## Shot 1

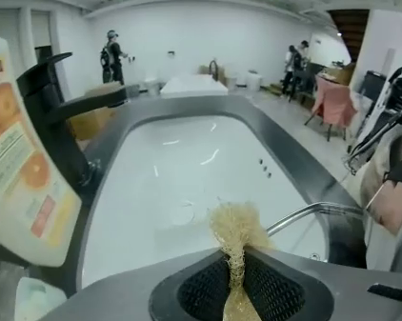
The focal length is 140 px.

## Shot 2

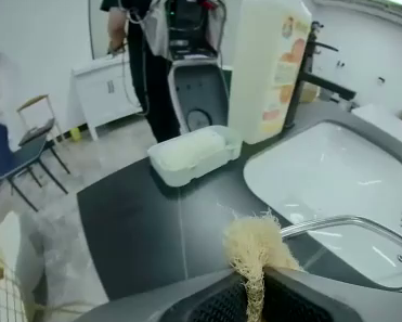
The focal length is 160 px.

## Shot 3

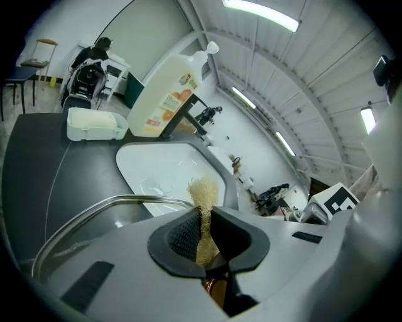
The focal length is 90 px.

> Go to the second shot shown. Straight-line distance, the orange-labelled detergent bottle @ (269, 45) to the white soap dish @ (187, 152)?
Approximately 173 millimeters.
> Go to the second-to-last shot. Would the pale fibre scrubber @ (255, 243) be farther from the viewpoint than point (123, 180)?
No.
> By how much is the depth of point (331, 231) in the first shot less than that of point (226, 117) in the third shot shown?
4331 millimeters.
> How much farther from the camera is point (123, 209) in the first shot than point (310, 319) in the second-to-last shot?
145 millimeters.
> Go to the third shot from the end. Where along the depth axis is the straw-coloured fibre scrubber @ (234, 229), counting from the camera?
Approximately 91 millimeters.
